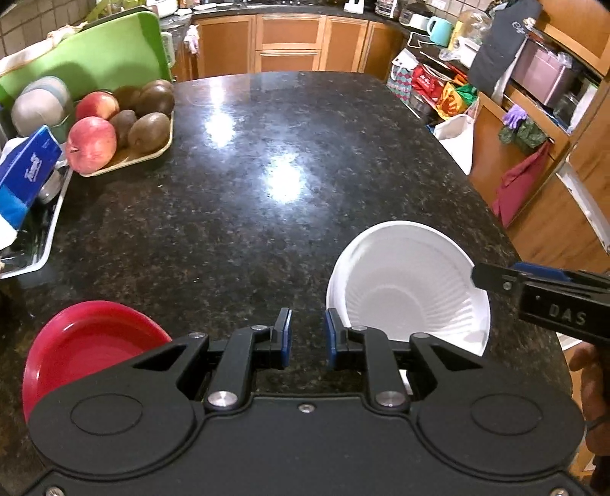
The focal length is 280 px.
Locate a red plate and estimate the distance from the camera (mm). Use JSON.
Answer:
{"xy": [88, 340], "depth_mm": 199}

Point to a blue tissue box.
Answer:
(27, 168)

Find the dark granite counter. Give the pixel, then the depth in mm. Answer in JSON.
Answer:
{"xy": [267, 153], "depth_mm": 378}

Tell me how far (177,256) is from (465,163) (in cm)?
173.1

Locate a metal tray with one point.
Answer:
[38,244]

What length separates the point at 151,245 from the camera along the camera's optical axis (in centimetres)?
28.0

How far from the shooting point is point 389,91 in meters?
0.551

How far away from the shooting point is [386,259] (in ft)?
0.744

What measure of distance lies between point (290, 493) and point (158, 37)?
63.1 cm

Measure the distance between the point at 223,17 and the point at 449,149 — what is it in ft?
6.670

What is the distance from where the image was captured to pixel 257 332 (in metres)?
0.103

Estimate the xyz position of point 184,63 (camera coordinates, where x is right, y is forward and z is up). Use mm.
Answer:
(-811, 1448, 1214)

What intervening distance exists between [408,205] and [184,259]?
0.914ft

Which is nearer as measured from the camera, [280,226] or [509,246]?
[280,226]

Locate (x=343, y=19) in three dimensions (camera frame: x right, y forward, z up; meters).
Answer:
(0.325, 1.955, 2.093)

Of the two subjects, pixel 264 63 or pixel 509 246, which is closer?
pixel 509 246

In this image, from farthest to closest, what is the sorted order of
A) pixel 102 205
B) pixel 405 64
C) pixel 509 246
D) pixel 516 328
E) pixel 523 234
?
pixel 405 64 > pixel 523 234 > pixel 509 246 > pixel 102 205 > pixel 516 328

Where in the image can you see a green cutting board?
(88, 57)

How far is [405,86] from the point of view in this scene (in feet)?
6.975

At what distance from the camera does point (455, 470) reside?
0.115ft

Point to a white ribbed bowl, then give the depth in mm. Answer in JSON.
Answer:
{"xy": [408, 282], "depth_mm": 237}

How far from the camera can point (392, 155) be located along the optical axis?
41.2 cm

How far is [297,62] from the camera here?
2.284 meters
